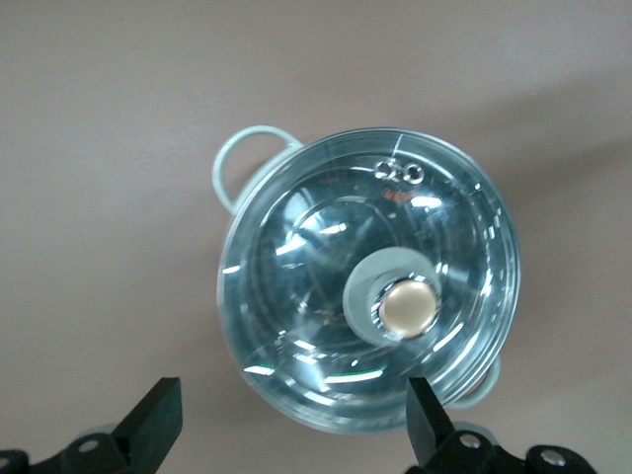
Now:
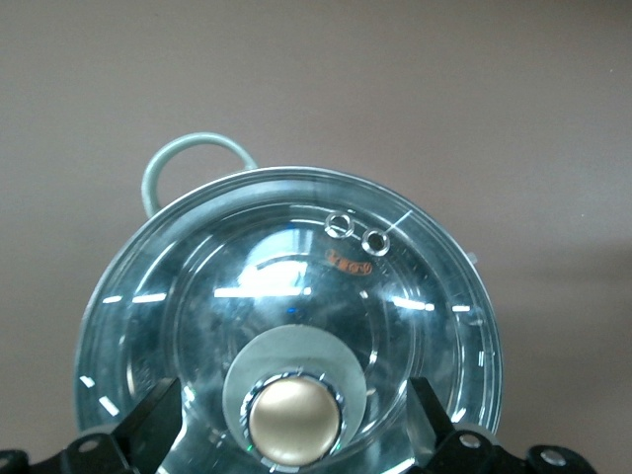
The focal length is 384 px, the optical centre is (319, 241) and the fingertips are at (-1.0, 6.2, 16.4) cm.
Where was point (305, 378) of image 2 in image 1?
[407, 280]
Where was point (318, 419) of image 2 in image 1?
[425, 301]
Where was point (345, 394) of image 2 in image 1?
[429, 282]
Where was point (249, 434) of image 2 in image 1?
[383, 326]
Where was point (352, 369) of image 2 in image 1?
[426, 266]
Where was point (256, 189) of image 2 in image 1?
[309, 160]
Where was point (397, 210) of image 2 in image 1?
[419, 144]
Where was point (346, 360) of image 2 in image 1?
[420, 261]
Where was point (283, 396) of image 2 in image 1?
[400, 295]
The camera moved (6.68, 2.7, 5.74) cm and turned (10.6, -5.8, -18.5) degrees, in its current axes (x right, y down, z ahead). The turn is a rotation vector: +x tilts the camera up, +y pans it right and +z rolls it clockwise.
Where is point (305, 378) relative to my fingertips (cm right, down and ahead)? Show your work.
Match in image 1: (407, 280)
Lens distortion: small
With the camera's turn undone = (407, 280) rotated by (-10.6, 5.8, 18.5) degrees = (423, 390)
Disparity in x = 423 - 305 = 118 px
Pixels from centre = 423 - 319 = 104 px
Depth = (focal length · move right - pixels from centre · move ahead) / disparity = (384 · 6.68 - 104 · 5.74) / 118 = (2565.12 - 596.96) / 118 = 1968.16 / 118 = 16.7 cm
Right of the camera = (x - centre x) · depth / focal length = (305 - 319) · 16.7 / 384 = -0.6 cm
Down from the camera = (y - centre y) · depth / focal length = (378 - 241) · 16.7 / 384 = 6.0 cm
Offset = (right, down, depth) - fingertips = (-0.6, 6.0, 16.7) - (-1.0, 6.2, 16.4) = (0.4, -0.2, 0.3) cm
If I closed now, would that point be between the fingertips? yes
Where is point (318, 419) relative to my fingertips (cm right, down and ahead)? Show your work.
Match in image 1: (425, 301)
Lens distortion: small
With the camera's turn undone = (425, 301) rotated by (-10.6, 5.8, 18.5) degrees = (436, 420)
Disparity in x = 436 - 318 = 118 px
Pixels from centre = 436 - 319 = 117 px
Depth = (focal length · move right - pixels from centre · move ahead) / disparity = (384 · 6.68 - 117 · 5.74) / 118 = (2565.12 - 671.58) / 118 = 1893.54 / 118 = 16.0 cm
Right of the camera = (x - centre x) · depth / focal length = (318 - 319) · 16.0 / 384 = 0.0 cm
Down from the camera = (y - centre y) · depth / focal length = (419 - 241) · 16.0 / 384 = 7.4 cm
Offset = (right, down, depth) - fingertips = (0.0, 7.4, 16.0) - (-1.0, 6.2, 16.4) = (1.0, 1.2, -0.4) cm
If I closed now, would that point be between the fingertips? maybe
